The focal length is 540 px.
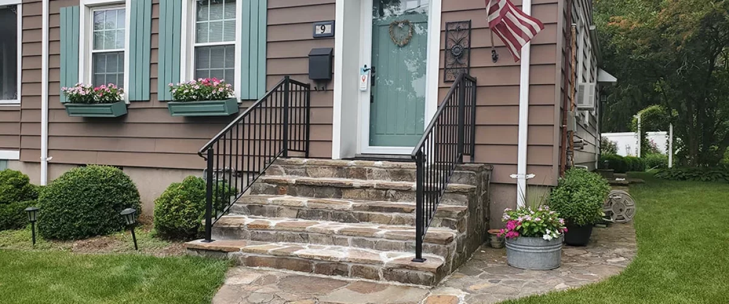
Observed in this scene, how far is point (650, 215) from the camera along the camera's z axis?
6.27 metres

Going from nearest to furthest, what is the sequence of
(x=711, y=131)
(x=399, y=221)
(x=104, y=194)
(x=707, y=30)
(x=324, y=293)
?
(x=324, y=293) < (x=399, y=221) < (x=104, y=194) < (x=707, y=30) < (x=711, y=131)

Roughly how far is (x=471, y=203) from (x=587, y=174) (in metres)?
1.35

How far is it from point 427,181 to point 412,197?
2.06 feet

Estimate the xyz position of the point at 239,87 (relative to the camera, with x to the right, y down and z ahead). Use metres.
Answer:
(-1.31, -0.67, 5.68)

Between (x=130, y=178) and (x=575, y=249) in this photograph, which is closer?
(x=575, y=249)

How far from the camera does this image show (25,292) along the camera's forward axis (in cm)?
336

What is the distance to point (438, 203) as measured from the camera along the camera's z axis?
13.2 ft

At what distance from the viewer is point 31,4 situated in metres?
6.76

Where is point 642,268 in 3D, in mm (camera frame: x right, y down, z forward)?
(1952, 817, 3797)

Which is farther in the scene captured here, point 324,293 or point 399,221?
point 399,221

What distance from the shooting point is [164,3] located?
5969 millimetres

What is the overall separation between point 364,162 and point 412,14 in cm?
165

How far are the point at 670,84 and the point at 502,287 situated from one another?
35.1 feet

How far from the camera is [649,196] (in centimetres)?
841

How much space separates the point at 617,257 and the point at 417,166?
6.28 ft

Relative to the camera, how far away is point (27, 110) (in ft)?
22.5

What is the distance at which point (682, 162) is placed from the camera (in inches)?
532

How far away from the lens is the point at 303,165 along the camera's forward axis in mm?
4980

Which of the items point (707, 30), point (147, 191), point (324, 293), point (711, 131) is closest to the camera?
point (324, 293)

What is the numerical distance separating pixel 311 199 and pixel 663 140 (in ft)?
71.9

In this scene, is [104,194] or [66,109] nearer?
[104,194]

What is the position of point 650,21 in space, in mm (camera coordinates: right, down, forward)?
(5751, -2622, 10875)
